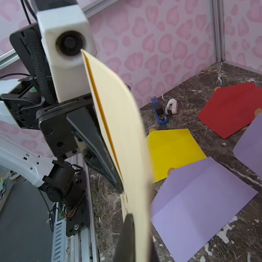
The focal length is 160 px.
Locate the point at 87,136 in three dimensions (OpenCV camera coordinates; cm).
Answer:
(-3.8, 0.5, 14.4)

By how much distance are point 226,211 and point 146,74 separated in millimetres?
567

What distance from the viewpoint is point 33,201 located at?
2.022 ft

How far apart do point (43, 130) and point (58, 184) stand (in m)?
0.333

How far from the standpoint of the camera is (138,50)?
671 mm

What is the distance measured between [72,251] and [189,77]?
0.739m

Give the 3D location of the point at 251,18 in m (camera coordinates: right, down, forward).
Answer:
(0.418, -0.364, 0.557)

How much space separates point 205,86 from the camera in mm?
662

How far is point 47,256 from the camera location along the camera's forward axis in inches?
17.58

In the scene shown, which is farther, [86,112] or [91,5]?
[91,5]

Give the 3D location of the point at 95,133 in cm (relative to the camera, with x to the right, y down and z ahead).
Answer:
(-3.1, 0.2, 14.5)

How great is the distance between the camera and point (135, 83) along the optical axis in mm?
739

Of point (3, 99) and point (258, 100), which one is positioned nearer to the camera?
point (3, 99)

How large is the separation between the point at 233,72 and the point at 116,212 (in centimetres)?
64.8

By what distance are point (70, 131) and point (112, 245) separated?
1.140ft

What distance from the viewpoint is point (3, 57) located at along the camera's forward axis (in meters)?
0.534

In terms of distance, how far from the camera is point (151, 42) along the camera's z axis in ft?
2.197

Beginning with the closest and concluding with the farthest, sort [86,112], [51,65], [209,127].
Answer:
[51,65] < [86,112] < [209,127]

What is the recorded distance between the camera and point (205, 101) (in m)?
0.604

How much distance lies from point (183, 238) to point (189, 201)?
0.252 feet

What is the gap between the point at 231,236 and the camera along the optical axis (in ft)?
1.043

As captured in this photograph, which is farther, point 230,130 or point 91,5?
point 91,5

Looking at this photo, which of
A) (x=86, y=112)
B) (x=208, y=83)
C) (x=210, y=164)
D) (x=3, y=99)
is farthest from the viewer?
(x=208, y=83)
